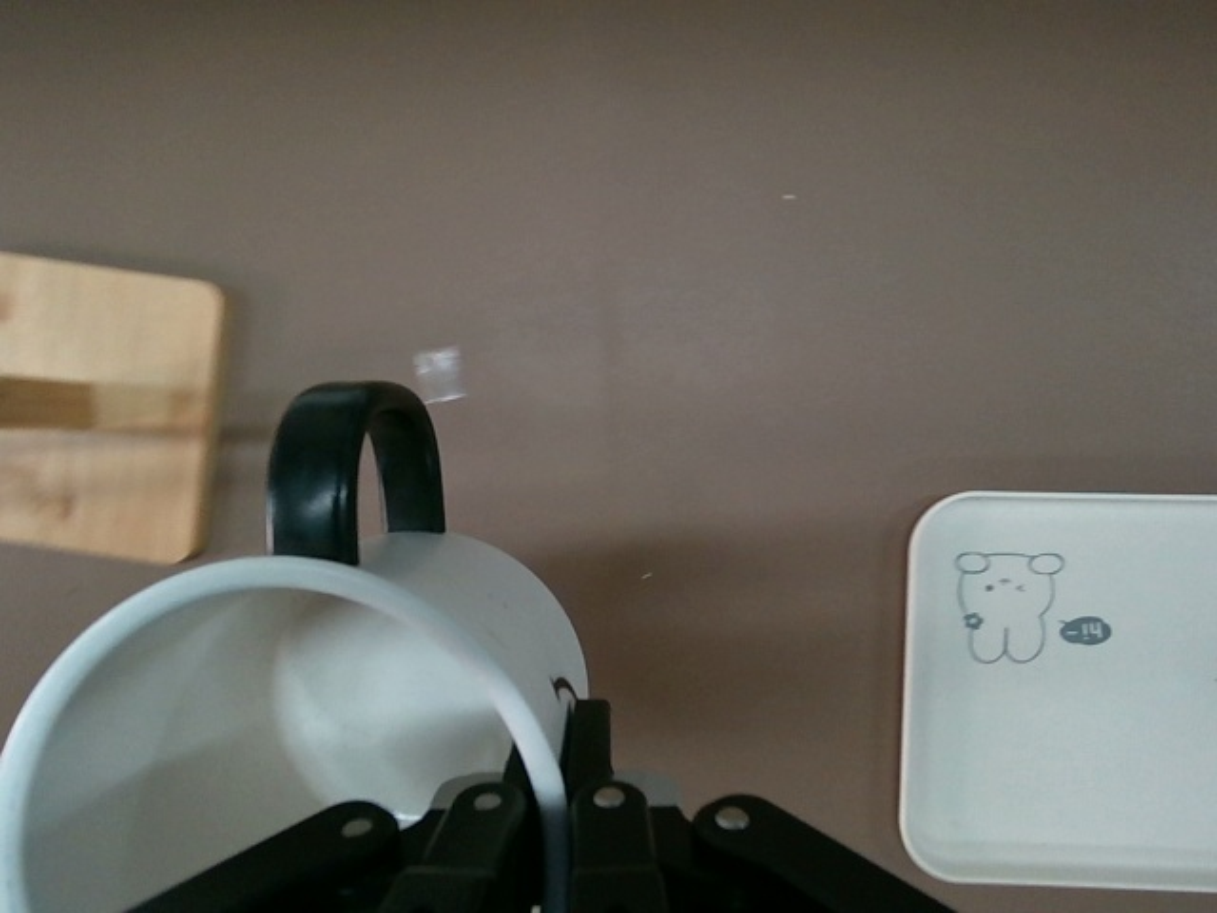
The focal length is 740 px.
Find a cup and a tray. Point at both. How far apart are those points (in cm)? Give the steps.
Cup: pixel (255, 693), depth ~ 17.0 cm
Tray: pixel (1058, 765), depth ~ 41.5 cm
Difference in the image plane ~ 35.6 cm
Depth difference = 41.5 - 17.0 = 24.5 cm
Total distance = sqrt(difference in the image plane**2 + depth difference**2) = sqrt(35.6**2 + 24.5**2) = 43.2 cm
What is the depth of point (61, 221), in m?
0.420
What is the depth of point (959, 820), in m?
0.417
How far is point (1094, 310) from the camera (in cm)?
40.7
